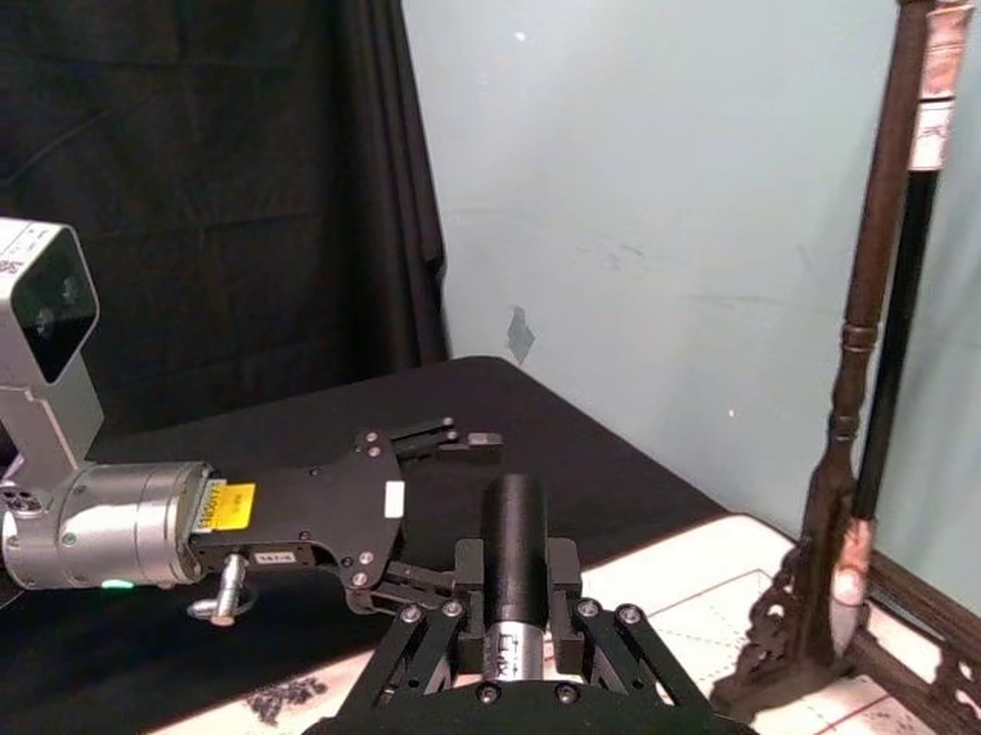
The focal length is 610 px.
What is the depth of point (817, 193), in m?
0.353
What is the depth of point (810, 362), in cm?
38.0
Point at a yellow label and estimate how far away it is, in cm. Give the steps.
Position in the image: (232, 499)
Edge pixels: (204, 507), (252, 507)
Apparent size = 252 - 204 = 48 px
Physical size ≈ 2.2 cm
Depth = focal length × physical size / apparent size = 610 × 2.2 / 48 = 28.0 cm
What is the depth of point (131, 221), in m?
0.775
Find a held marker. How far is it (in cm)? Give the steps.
Position in the image: (517, 529)
Edge pixels: (485, 578), (548, 577)
Apparent size = √((548 - 485)² + (578 - 577)²) = 63 px
Physical size ≈ 1.5 cm
Depth = focal length × physical size / apparent size = 610 × 1.5 / 63 = 14.5 cm
